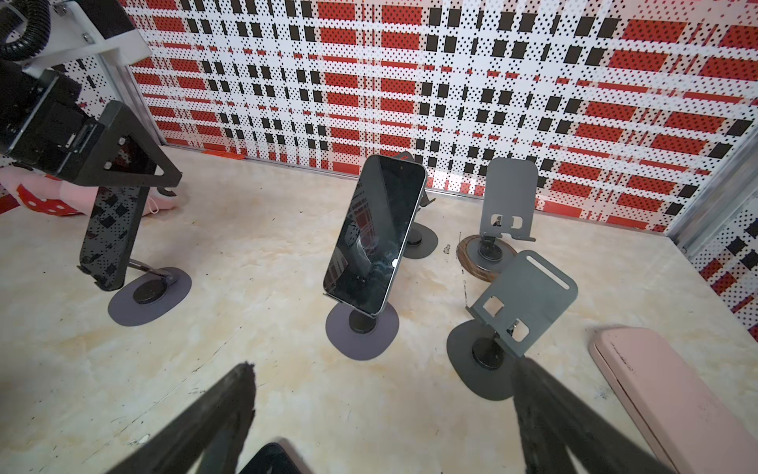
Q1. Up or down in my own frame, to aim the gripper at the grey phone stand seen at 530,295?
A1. down

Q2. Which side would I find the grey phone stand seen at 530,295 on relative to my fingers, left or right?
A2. right

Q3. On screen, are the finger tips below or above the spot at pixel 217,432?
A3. above

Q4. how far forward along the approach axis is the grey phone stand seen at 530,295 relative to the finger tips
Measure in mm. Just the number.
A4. 129

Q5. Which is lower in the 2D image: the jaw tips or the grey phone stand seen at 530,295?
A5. the jaw tips

